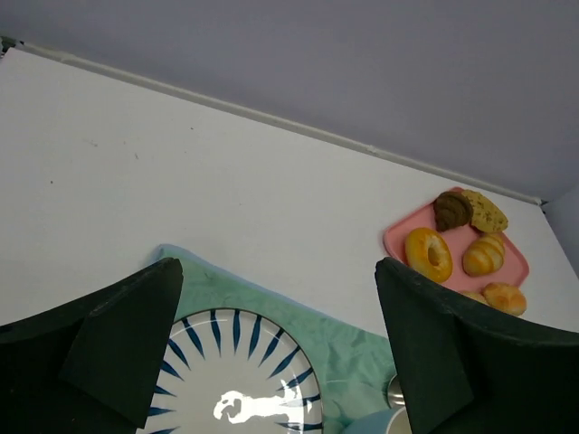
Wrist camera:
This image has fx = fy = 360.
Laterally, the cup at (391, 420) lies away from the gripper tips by 9.2 cm right.
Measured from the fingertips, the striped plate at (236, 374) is 26.2 cm away.
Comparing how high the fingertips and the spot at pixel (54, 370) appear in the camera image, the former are higher.
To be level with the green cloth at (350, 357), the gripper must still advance 6.0 cm.
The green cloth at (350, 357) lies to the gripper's right.
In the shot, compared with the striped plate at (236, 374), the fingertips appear higher.
